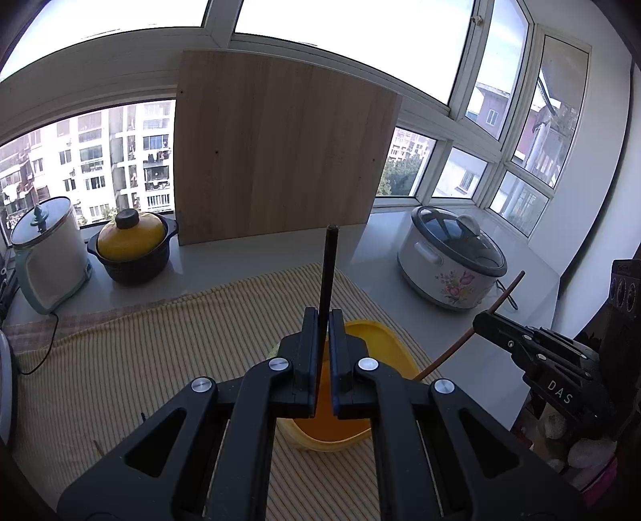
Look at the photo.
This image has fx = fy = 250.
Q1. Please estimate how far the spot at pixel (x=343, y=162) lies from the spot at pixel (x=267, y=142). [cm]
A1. Around 21.1 centimetres

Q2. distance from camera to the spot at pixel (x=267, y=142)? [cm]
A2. Around 46.6 centimetres

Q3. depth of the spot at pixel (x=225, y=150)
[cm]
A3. Around 43.2 centimetres

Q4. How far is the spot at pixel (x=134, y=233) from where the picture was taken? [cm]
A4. Around 34.4 centimetres

